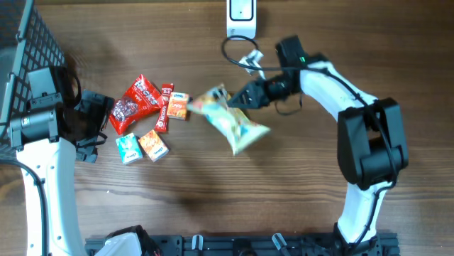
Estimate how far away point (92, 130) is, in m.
0.61
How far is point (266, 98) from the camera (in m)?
0.74
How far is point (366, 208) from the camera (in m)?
0.58
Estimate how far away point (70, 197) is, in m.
0.44
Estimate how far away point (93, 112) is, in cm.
63.6
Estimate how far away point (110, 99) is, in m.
0.66
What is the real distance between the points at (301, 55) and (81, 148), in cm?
51.4
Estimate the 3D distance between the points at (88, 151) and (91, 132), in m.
0.05
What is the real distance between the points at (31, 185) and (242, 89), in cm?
49.4
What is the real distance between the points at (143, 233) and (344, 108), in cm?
48.9
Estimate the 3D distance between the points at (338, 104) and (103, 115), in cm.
44.0
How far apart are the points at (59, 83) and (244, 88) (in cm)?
40.4
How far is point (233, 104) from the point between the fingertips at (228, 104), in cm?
1.4
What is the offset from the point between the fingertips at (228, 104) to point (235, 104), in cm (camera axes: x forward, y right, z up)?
-0.8, 1.6, -0.2
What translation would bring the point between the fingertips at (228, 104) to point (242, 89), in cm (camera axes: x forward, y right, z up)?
-1.9, 3.4, 3.3
